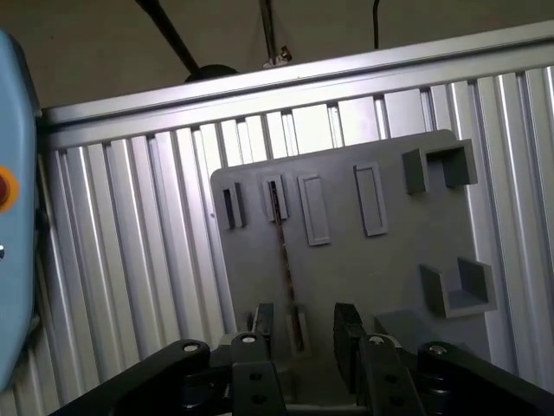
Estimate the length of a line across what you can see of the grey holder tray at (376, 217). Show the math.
True size ≈ 20.5 cm
Edge pixels: (231, 295), (472, 252)
Size in pixels = √((472 - 231)² + (295 - 252)²) = 245 px
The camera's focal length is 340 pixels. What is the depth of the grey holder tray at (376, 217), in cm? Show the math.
Depth = focal length · true size / size in pixels = 340 · 20.5 / 245 = 28.4 cm
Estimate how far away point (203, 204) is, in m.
0.296
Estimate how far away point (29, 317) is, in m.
0.273
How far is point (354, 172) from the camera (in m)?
0.281
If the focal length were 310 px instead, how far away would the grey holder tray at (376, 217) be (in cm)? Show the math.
Depth = focal length · true size / size in pixels = 310 · 20.5 / 245 = 25.9 cm
